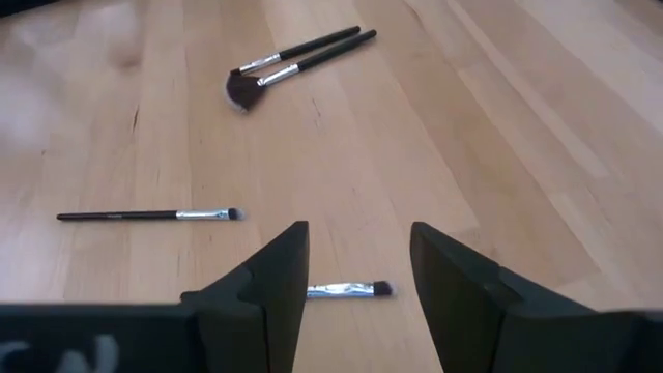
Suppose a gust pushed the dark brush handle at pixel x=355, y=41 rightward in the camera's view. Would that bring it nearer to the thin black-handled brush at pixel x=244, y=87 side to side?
No.

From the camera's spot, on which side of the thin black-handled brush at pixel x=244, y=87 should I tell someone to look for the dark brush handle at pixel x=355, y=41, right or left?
Right.

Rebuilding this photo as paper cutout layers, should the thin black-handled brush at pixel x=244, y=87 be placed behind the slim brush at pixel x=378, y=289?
Yes.

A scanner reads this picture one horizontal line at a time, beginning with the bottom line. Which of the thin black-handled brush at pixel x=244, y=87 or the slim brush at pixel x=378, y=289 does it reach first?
The slim brush.

